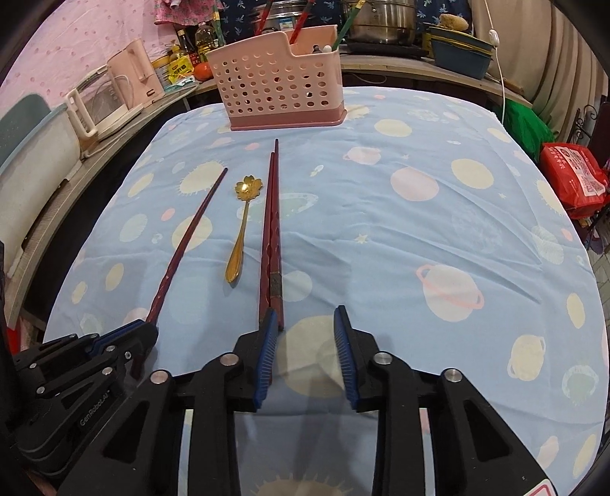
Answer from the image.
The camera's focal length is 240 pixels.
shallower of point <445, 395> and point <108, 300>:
point <445, 395>
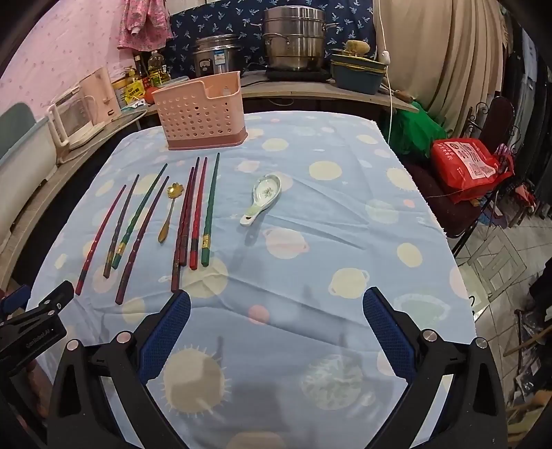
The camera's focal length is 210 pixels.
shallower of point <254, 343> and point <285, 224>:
point <254, 343>
